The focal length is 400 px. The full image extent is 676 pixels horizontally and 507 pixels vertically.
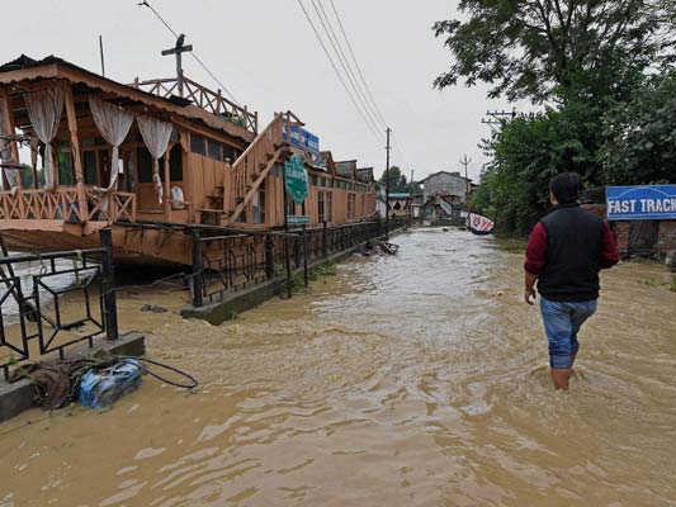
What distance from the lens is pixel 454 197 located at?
54416mm

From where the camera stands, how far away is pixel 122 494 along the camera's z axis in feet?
6.79

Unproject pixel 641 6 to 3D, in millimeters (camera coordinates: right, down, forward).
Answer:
(11377, -9306, 16045)

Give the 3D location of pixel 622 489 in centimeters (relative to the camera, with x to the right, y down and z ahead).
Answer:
(149, 125, 224)

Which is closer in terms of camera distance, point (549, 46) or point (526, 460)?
point (526, 460)

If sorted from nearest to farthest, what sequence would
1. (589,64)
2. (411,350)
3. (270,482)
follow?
(270,482) < (411,350) < (589,64)

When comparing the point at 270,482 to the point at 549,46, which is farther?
the point at 549,46

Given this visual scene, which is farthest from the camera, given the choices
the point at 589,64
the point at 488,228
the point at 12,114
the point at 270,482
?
the point at 488,228

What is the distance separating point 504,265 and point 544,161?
545 centimetres

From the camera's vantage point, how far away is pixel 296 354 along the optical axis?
14.2 ft

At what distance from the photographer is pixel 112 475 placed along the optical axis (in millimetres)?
2216

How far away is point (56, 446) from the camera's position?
96.8 inches

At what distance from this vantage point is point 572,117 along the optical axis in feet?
49.4

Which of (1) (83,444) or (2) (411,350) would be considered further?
(2) (411,350)

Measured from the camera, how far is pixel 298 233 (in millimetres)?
9636

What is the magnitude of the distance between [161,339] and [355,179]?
63.2ft

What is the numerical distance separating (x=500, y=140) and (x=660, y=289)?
1071 cm

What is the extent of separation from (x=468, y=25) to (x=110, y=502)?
22.5 metres

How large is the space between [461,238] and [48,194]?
75.9 ft

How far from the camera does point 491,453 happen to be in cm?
259

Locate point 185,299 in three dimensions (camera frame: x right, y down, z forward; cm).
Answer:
(-283, 86, 730)

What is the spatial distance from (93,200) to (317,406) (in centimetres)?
589

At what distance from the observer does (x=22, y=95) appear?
6.86m
